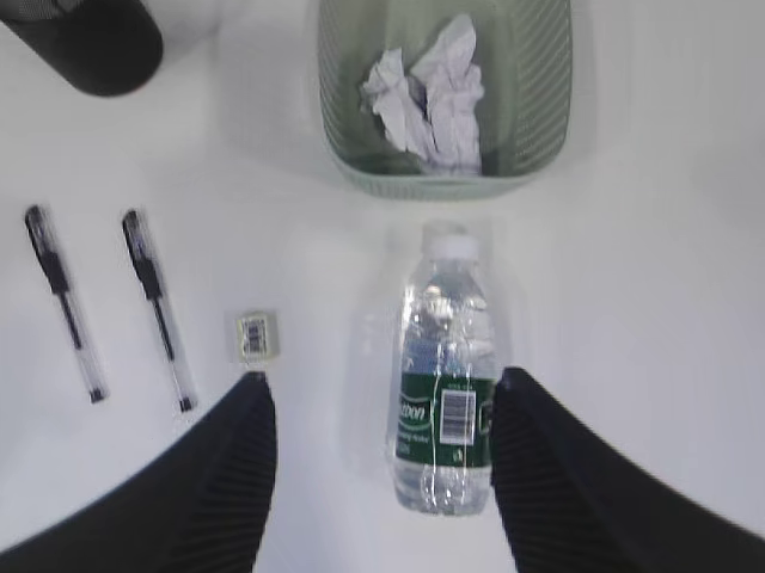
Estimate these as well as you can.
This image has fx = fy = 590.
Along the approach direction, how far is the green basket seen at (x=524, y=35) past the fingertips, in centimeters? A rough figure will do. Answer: 36 centimeters
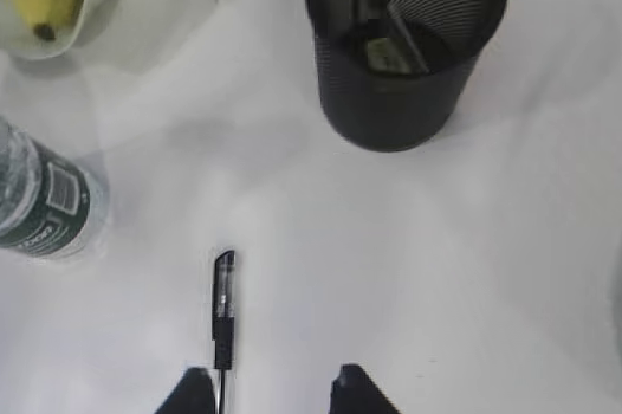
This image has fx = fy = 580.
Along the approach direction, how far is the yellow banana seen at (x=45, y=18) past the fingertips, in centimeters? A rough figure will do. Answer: 25 centimeters
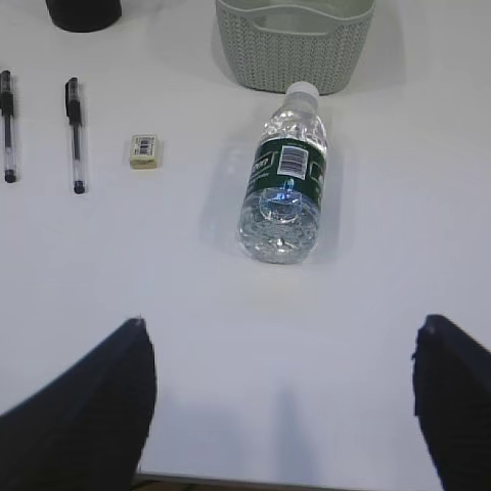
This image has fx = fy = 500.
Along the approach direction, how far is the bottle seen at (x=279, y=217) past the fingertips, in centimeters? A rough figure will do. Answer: 23 centimeters
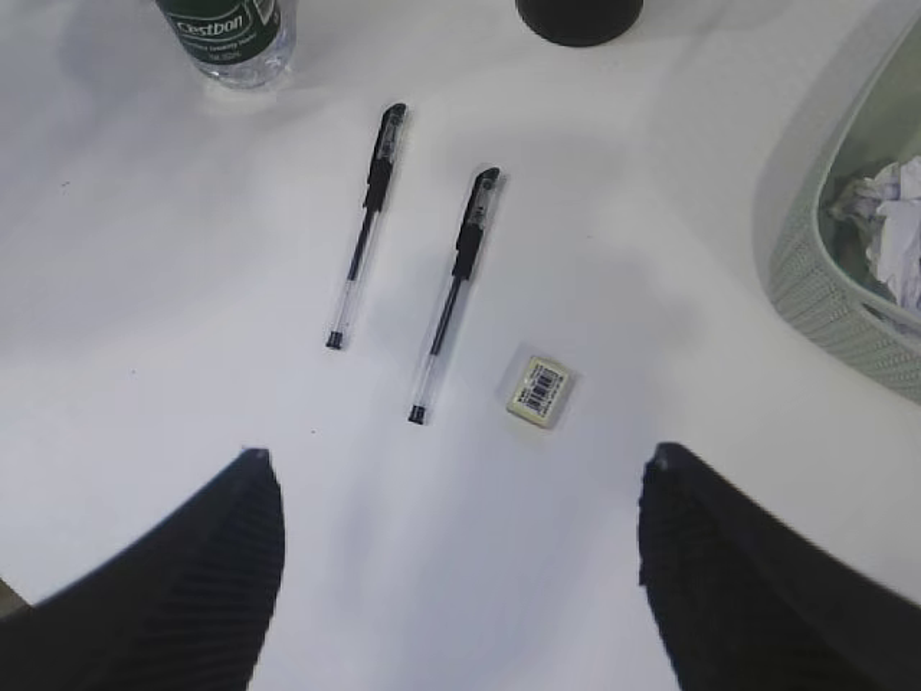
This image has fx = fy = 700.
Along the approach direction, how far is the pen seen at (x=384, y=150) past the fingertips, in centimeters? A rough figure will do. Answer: 31 centimeters
